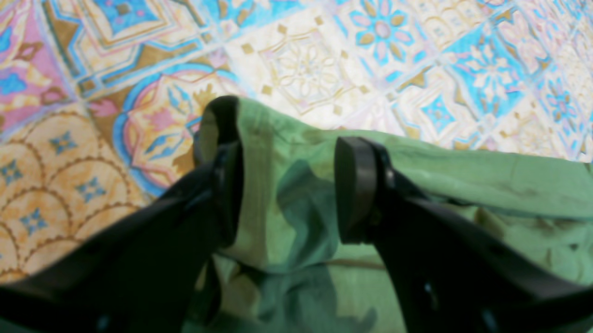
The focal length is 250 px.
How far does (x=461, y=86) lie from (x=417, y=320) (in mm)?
234

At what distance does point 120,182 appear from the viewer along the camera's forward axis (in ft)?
0.448

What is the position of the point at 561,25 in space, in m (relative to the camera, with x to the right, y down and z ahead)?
(0.339, -0.187, 0.319)

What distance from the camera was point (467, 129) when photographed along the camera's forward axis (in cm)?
22.6

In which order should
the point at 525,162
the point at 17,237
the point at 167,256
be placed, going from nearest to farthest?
1. the point at 167,256
2. the point at 17,237
3. the point at 525,162

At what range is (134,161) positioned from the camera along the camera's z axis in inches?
5.54

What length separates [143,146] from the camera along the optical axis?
0.471 feet

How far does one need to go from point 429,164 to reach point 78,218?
0.216 meters

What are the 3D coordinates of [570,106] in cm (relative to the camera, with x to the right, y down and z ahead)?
(31.2, -7.3, 28.6)

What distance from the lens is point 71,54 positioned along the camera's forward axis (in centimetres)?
14.2

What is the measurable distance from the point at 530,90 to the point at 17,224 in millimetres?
427

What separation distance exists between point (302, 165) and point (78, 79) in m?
0.137

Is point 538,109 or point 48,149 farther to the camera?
point 538,109

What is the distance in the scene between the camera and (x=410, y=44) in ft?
0.746

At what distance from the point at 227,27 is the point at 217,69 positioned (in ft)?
0.113

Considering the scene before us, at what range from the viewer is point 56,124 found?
13.3cm

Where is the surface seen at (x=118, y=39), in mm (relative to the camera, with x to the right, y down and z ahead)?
(-111, -79, 152)

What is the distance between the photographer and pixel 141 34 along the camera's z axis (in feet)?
0.514

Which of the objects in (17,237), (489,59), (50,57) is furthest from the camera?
(489,59)

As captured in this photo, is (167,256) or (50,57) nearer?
(167,256)

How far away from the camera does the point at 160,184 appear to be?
0.466ft

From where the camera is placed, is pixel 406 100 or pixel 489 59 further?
pixel 489 59

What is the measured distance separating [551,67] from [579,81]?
0.053m
